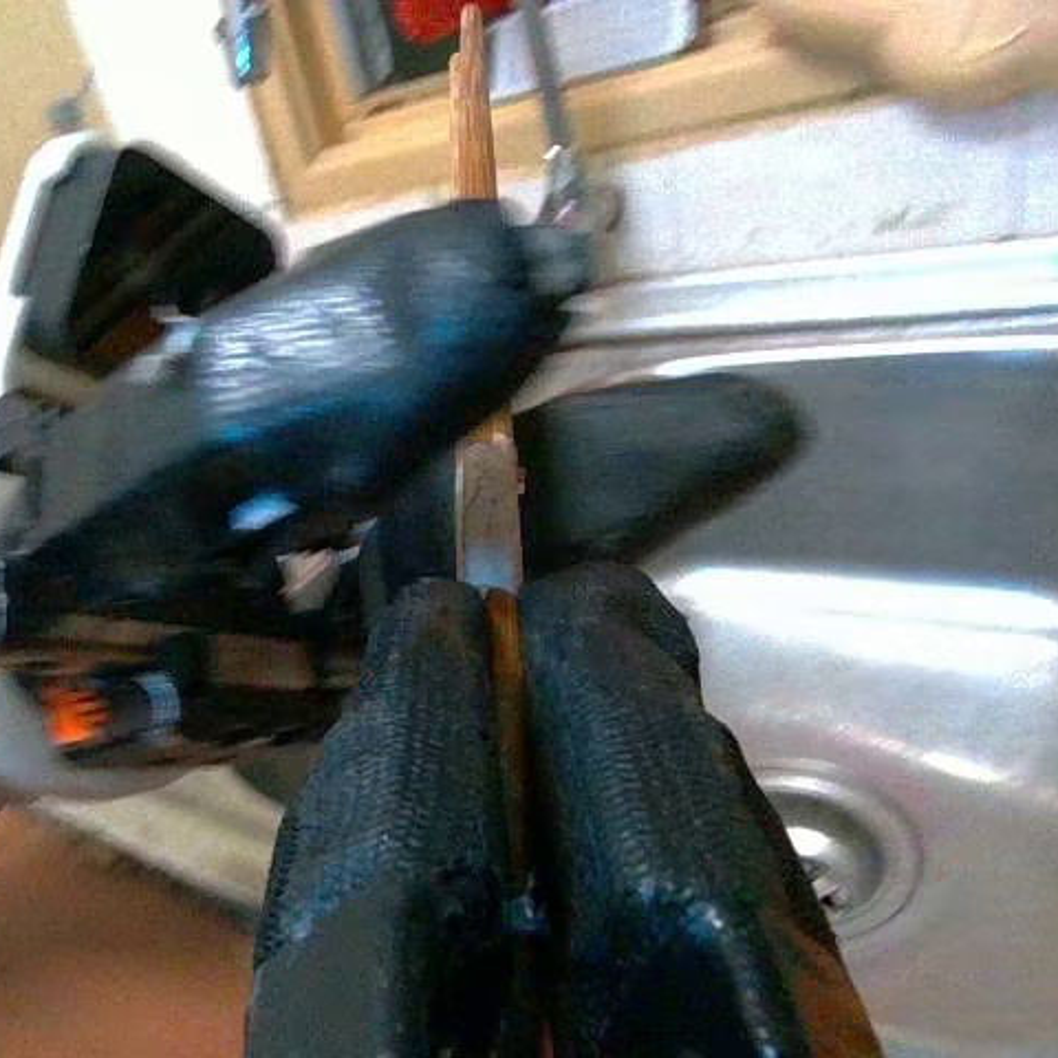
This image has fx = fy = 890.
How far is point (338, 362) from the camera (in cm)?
8.3
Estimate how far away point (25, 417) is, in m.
0.16
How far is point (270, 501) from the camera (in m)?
0.09
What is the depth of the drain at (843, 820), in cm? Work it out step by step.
Actual span ≈ 7.5 cm
Opposite edges: (815, 766), (891, 915)
Span in the image = √((891 − 815)² + (915 − 766)²) = 167 px
Distance from the camera = focal length × actual span ÷ span in the image = 890 × 7.5 ÷ 167 = 40.0 cm
